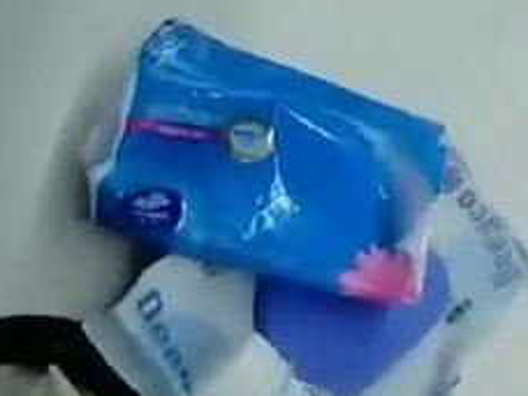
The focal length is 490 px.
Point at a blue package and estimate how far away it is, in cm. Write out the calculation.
Location: (239, 163)
Edges: (236, 268), (313, 76)
Size in pixels = √((313 - 236)² + (268 - 76)²) = 207 px
Actual size ≈ 7.5 cm
Distance = focal length × actual size / size in pixels = 490 × 7.5 / 207 = 17.8 cm
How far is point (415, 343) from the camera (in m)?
0.226
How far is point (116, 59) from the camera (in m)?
0.214
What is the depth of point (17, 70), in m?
0.183
